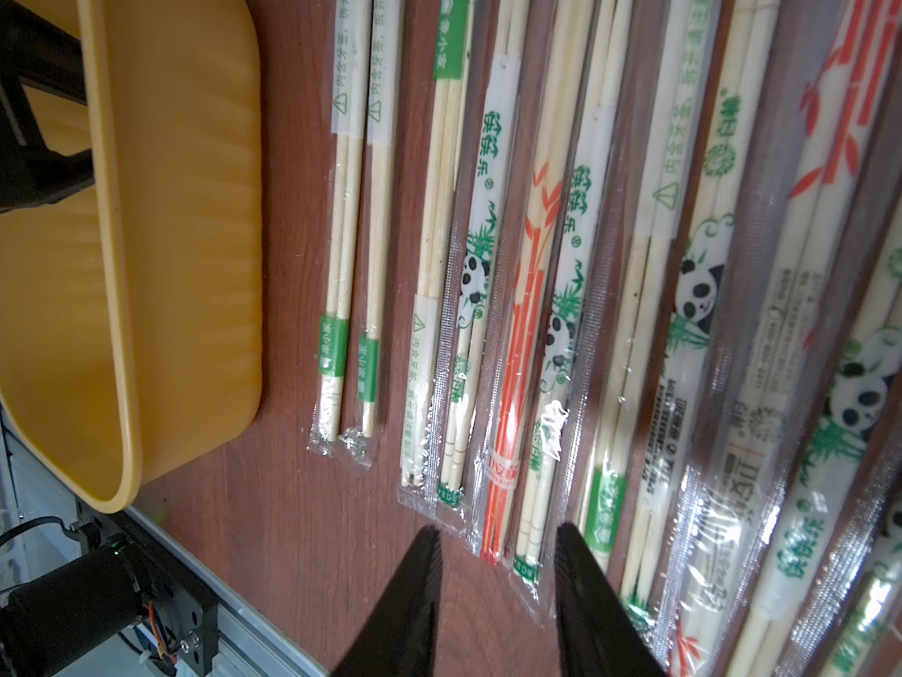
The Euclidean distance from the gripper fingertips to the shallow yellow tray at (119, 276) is 15cm.
